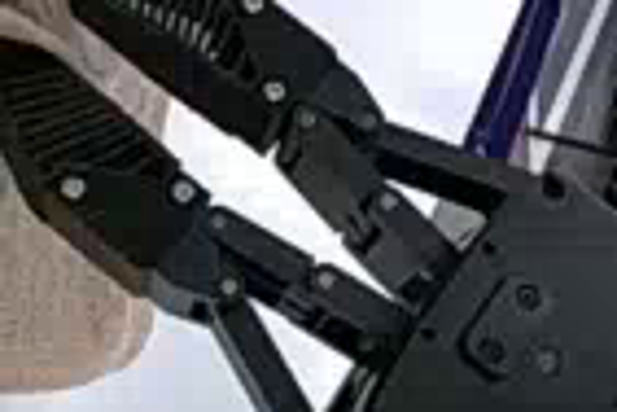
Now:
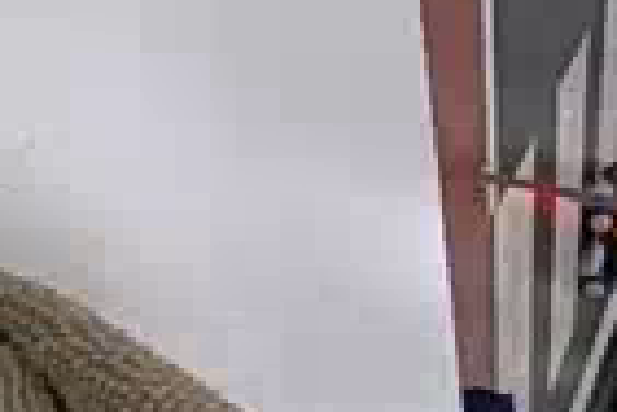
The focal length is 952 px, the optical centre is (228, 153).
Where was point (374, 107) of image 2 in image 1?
out of view
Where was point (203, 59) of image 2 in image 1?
out of view
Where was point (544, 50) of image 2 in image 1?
out of view
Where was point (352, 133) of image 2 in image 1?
out of view
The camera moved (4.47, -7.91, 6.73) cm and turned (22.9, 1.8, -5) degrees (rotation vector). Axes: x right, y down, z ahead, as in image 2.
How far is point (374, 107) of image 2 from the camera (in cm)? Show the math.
Same point in image 1: out of view, so can't triangulate
Depth ~ 47.3 cm
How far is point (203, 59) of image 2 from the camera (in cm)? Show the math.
Same point in image 1: out of view, so can't triangulate
Depth ~ 33.2 cm
